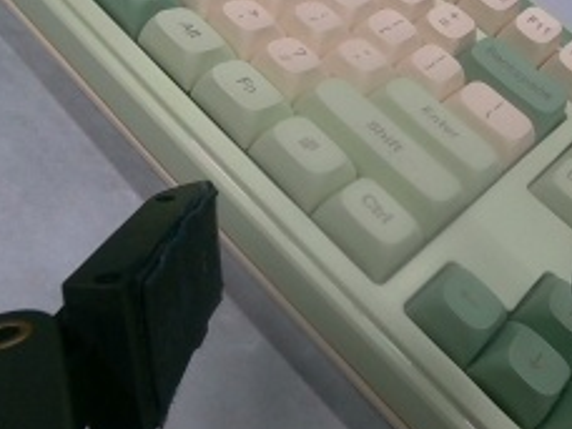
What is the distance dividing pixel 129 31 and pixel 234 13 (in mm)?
29

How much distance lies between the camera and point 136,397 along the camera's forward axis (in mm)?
70

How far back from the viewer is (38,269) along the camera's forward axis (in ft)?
0.437

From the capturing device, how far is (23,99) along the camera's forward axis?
0.526 ft

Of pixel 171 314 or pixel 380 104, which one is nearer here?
pixel 171 314

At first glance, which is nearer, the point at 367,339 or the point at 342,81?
the point at 367,339

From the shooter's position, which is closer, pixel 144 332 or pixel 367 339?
pixel 144 332

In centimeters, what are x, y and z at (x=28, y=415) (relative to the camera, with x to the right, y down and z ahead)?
(-2.5, 2.0, 5.7)

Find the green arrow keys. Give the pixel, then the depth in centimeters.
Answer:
[513, 357], 11.0 centimeters

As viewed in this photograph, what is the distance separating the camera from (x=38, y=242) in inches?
5.40

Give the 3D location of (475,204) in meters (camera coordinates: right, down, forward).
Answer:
(0.051, -0.003, 0.140)

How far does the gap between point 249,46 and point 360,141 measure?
4.2 cm

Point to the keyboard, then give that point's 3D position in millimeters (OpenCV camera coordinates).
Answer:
(352, 89), at (18, -34, 147)

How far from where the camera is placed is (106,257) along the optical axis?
0.074 m

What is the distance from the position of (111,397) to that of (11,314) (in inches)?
0.64

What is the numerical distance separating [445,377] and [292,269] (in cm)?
4.1

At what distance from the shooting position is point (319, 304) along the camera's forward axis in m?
0.125

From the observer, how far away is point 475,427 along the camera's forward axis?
110 mm

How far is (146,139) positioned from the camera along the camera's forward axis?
148 millimetres
